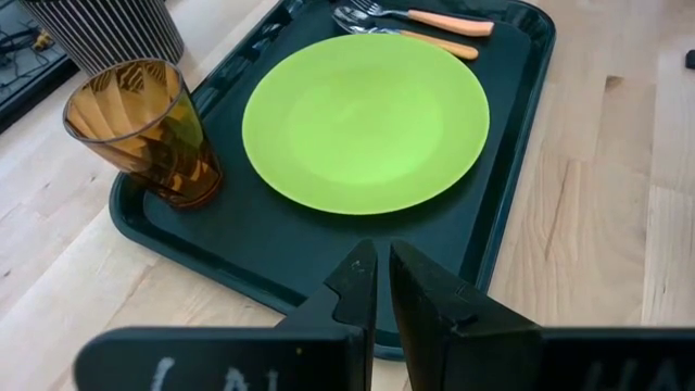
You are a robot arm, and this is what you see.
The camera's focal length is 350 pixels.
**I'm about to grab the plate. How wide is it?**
Approximately 245 millimeters.

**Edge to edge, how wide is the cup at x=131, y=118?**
84 millimeters, roughly.

